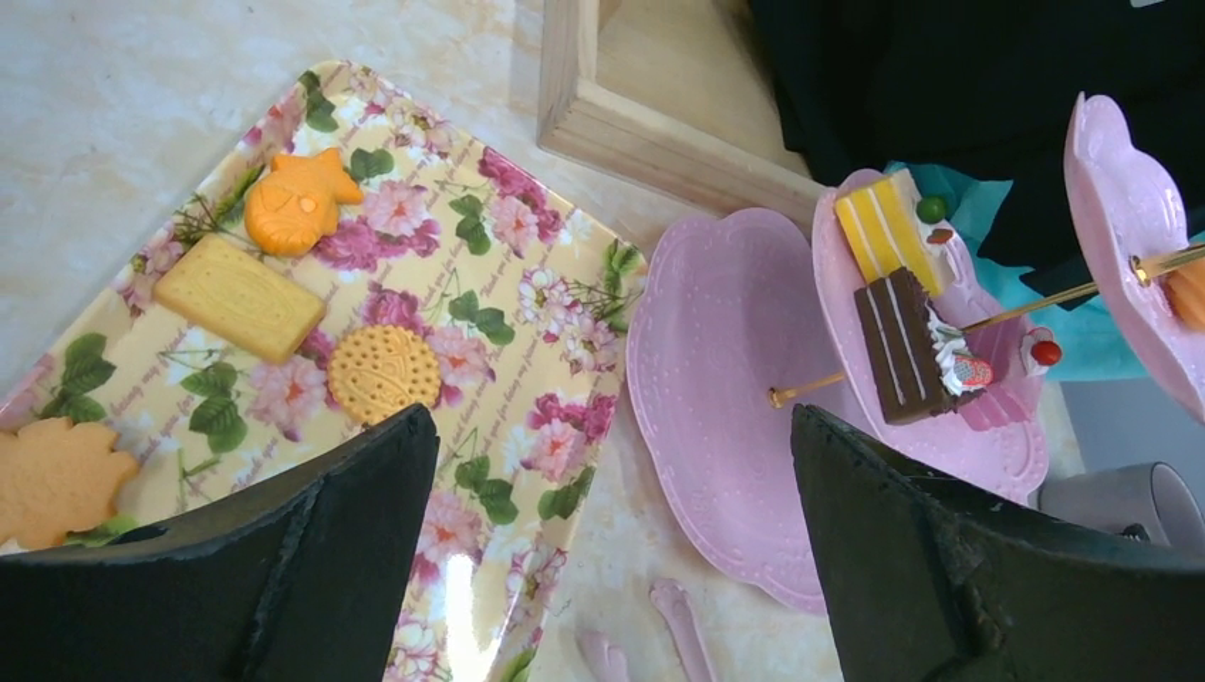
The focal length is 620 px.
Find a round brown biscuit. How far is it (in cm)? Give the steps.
Position in the image: (382, 370)
Endpoints: (329, 388), (434, 355)
Apparent span = sqrt((434 - 329)^2 + (388 - 355)^2) = 110 px
Actual span: about 4.6 cm
Distance = focal length * actual span / apparent span = 620 * 4.6 / 110 = 25.9 cm
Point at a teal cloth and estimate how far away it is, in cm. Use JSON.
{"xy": [1097, 355], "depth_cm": 43.9}
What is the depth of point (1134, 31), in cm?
34.1
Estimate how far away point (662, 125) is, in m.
0.37
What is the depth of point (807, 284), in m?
0.46
